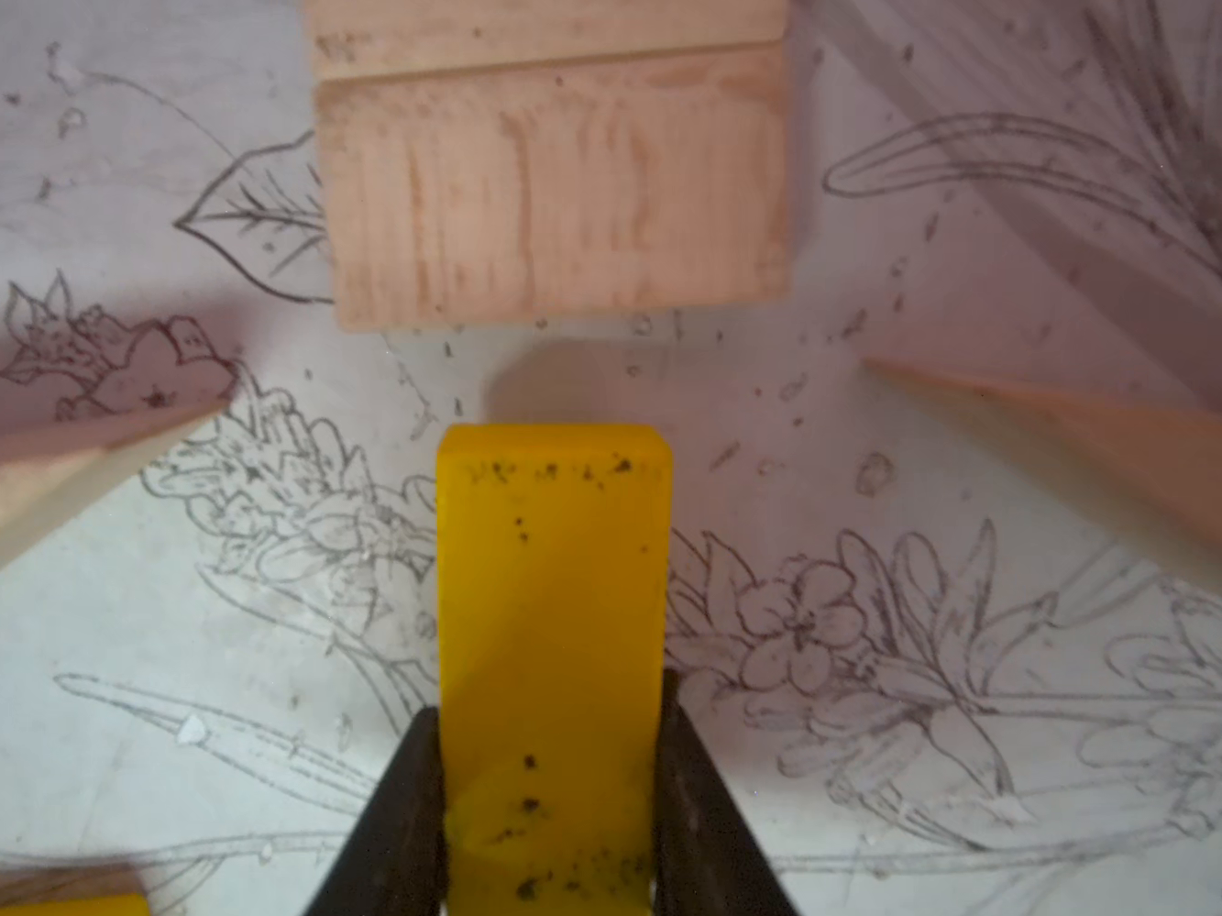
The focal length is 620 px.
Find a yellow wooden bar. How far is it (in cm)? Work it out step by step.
Position in the image: (553, 495)
Edges: (441, 688), (660, 688)
Span in pixels = 660 - 441 = 219 px
Real span ≈ 2.9 cm
Depth = focal length * real span / span in pixels = 620 * 2.9 / 219 = 8.2 cm
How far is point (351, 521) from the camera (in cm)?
10.1
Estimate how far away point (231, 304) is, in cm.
9.6
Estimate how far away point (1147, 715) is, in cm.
10.3
